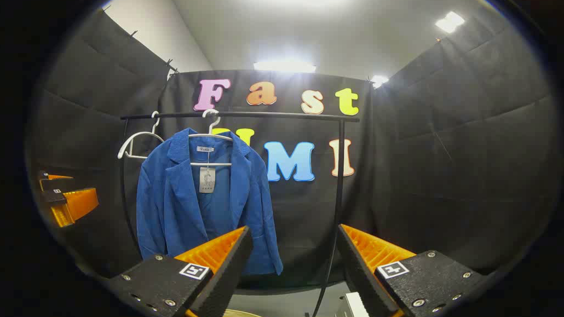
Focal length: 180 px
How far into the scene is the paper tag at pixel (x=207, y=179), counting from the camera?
around 508 mm
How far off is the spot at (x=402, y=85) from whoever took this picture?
around 848 mm
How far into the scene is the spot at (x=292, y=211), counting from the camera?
around 1088 mm
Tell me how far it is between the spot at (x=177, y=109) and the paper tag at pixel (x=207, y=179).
around 1004 mm
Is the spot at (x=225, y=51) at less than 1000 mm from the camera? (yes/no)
no
